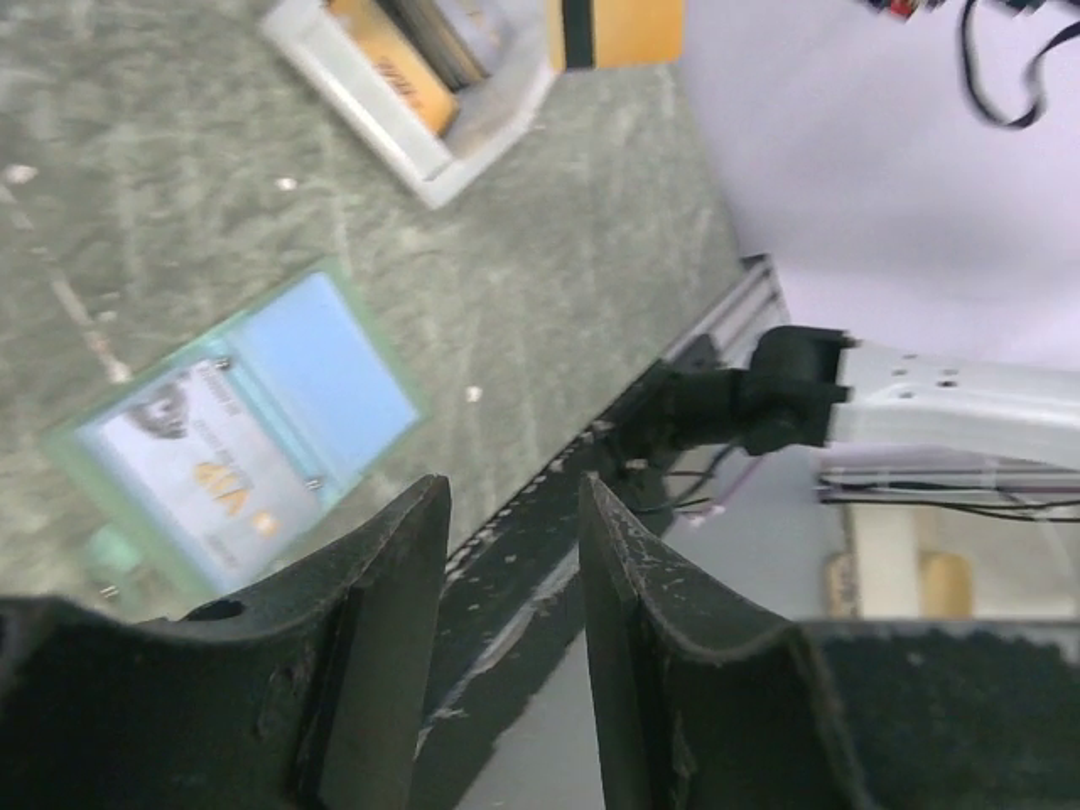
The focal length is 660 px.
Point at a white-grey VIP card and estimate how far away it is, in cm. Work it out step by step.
Position in the image: (233, 498)
Opposite edges: (146, 388), (278, 555)
Size in pixels = √((278 − 146)² + (555 − 388)²) = 213 px
True size ≈ 9.3 cm
Depth = focal length × true size ÷ size in pixels = 660 × 9.3 ÷ 213 = 28.8 cm
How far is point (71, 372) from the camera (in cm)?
26.1
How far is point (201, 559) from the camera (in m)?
0.281
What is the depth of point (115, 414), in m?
0.266
